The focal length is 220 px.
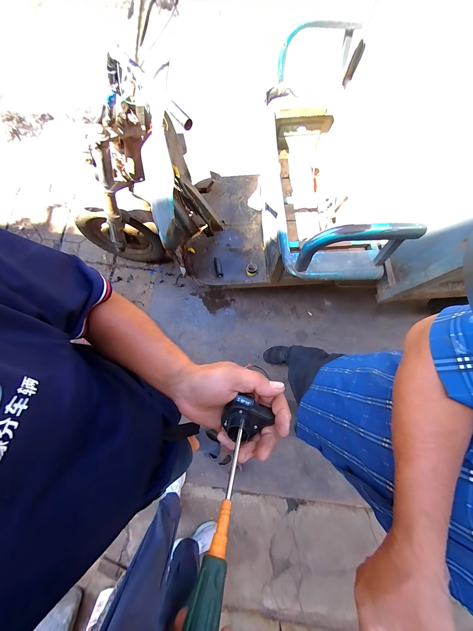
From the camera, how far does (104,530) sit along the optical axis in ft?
1.000

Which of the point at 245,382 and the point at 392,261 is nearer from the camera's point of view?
the point at 245,382

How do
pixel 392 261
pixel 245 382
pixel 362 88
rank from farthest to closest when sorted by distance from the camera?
pixel 362 88 > pixel 392 261 > pixel 245 382

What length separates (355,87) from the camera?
1041mm

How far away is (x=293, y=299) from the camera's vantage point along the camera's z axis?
1.426 meters

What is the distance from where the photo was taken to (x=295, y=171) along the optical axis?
1141 mm

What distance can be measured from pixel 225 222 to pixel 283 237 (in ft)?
1.702

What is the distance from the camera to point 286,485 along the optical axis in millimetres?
1202

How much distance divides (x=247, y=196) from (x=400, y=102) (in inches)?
33.50

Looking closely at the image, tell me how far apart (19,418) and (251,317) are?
1.276 metres

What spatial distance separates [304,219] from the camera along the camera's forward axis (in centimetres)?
105.9

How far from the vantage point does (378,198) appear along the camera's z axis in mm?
1239

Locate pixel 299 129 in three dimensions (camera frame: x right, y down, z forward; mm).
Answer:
(311, -912, 1067)

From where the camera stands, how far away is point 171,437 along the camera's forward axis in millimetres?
454

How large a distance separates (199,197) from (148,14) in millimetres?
500

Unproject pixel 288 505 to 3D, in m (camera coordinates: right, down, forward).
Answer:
(0.286, 1.041, 1.191)

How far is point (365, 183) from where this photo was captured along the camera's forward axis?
4.020ft

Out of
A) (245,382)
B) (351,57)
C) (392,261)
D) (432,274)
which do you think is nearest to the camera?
(245,382)

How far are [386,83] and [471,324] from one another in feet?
4.864

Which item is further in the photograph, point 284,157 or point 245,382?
point 284,157

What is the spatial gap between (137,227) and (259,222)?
661mm

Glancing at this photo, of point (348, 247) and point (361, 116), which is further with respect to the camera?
point (361, 116)

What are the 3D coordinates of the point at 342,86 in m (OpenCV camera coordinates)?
(0.498, -1.077, 1.020)
